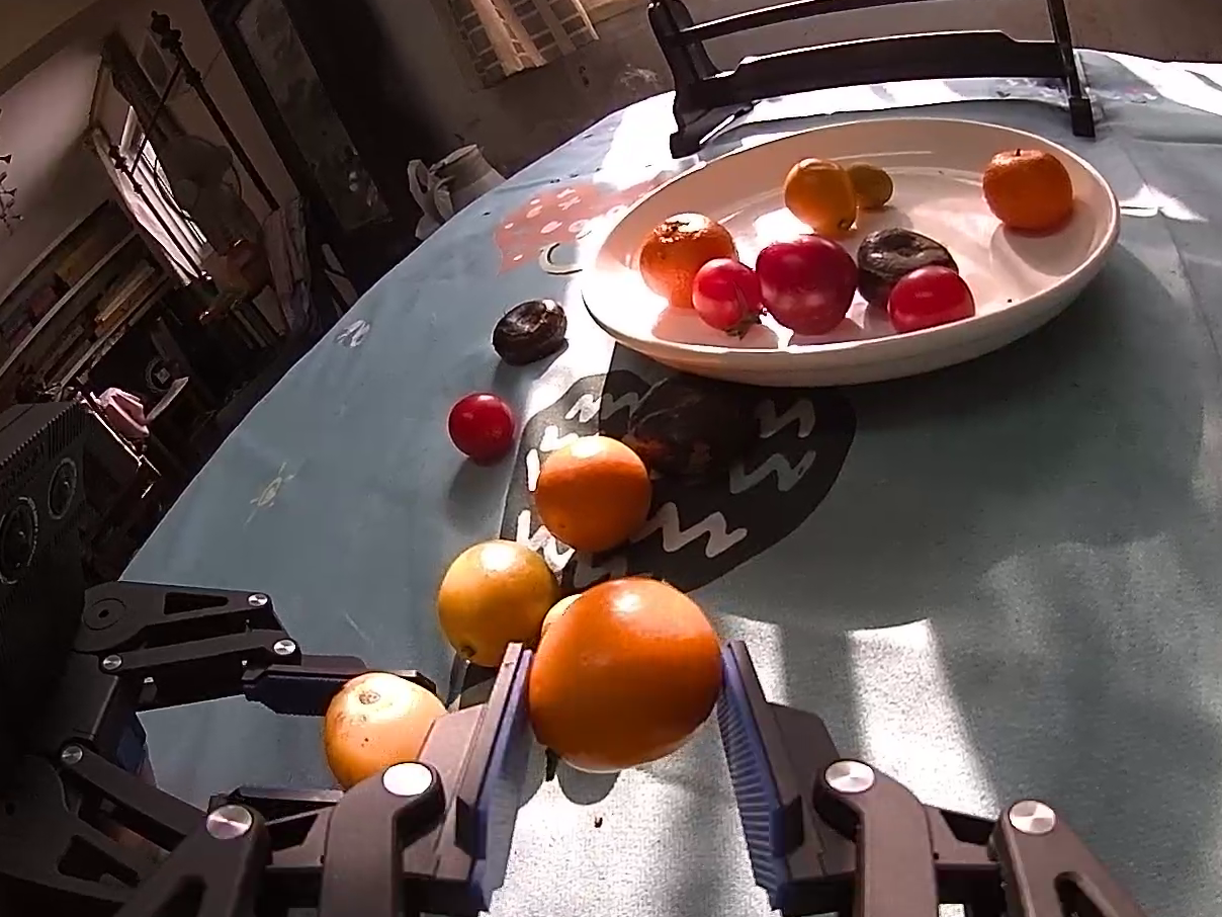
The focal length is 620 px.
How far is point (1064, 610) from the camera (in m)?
0.128
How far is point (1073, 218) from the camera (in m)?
0.205
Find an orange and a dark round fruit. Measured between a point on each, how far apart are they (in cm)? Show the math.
Orange: at (625, 676), depth ~ 10.2 cm
Dark round fruit: at (529, 334), depth ~ 31.9 cm
Gap in the image plane ~ 13.0 cm
Depth gap = 31.9 - 10.2 = 21.7 cm
Total distance = sqrt(gap in the image plane**2 + depth gap**2) = sqrt(13.0**2 + 21.7**2) = 25.3 cm
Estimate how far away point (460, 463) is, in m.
0.291
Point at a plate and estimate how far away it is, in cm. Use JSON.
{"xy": [1019, 279], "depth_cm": 20.6}
